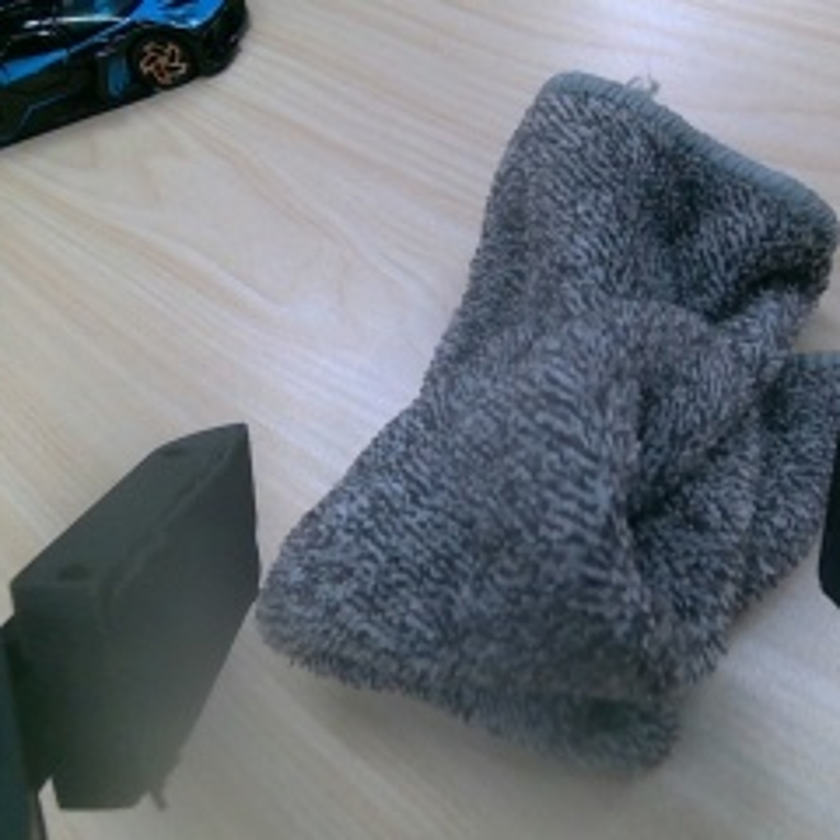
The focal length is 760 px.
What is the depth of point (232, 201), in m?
0.253
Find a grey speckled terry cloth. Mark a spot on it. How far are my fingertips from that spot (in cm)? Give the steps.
Where the fingertips would meet: at (531, 463), depth ≈ 11.2 cm
Grey speckled terry cloth: at (568, 516), depth ≈ 10.0 cm
Forward = object depth - fingertip depth = 10.0 - 11.2 = -1.2 cm
Right of the fingertips ≈ 0.4 cm
Down from the fingertips ≈ 0.6 cm
Total distance = √(forward² + right² + down²) = √((-1.2)² + 0.4² + 0.6²) = 1.4 cm
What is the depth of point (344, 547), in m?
0.132
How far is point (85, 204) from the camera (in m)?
0.266
